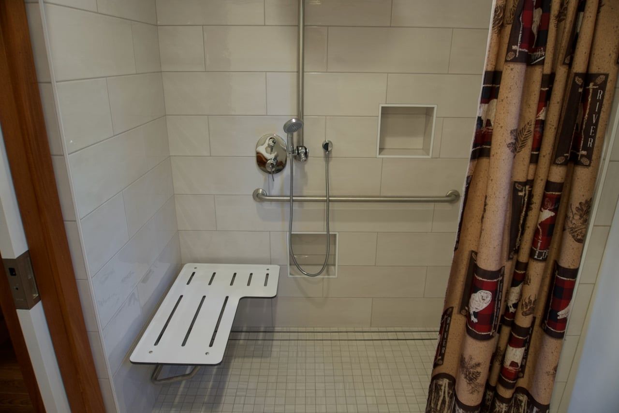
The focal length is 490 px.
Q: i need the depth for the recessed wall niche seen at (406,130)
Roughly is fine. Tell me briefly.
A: The recessed wall niche seen at (406,130) sits about 8 feet away.
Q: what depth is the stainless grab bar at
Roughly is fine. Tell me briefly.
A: Roughly 8 feet.
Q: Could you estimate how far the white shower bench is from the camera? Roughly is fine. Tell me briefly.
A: About 7 feet from the camera.
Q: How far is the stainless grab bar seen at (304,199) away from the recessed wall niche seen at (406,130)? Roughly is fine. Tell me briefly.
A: It comes to 2 feet.
